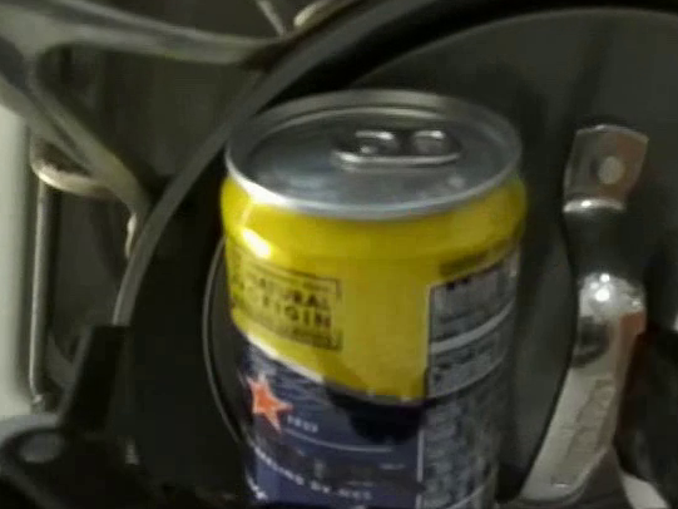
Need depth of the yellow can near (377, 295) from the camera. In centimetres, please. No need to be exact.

16 cm

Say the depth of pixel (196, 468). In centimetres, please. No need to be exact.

23 cm

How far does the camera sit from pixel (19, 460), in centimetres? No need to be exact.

11 cm

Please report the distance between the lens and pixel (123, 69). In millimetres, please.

253 mm

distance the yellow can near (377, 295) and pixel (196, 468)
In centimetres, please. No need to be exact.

9 cm

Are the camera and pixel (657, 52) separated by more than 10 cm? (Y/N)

Y

